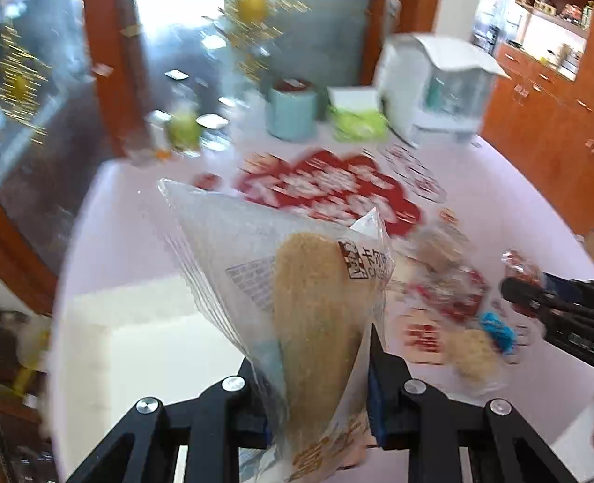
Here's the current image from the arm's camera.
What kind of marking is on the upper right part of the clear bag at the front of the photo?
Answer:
Dark printed characters
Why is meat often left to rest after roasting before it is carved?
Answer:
Resting lets the juices settle back into the meat so that fewer run out when it is cut.
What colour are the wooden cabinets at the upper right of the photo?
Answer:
Orange-brown
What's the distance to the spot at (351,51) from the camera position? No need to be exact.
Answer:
25 in
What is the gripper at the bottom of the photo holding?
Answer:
A clear plastic package with a tan, bread-like item inside
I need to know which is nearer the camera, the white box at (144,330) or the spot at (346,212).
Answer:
the white box at (144,330)
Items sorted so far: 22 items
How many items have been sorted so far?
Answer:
So far, 22 items have been sorted.
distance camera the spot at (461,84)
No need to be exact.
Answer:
22 in
